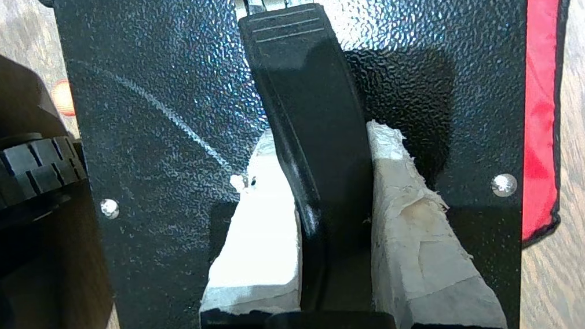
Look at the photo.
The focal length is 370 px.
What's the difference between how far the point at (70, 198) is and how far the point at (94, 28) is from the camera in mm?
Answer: Estimated 295 mm.
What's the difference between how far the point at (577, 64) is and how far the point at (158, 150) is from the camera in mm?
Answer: Estimated 239 mm.
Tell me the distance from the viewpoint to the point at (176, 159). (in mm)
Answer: Roughly 134 mm.
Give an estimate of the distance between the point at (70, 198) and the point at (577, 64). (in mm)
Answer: Close to 560 mm.
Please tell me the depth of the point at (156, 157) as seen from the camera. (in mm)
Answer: The camera is 135 mm from the point at (156, 157).
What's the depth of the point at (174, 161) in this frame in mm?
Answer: Looks like 135 mm.
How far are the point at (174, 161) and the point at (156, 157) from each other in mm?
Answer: About 7 mm.
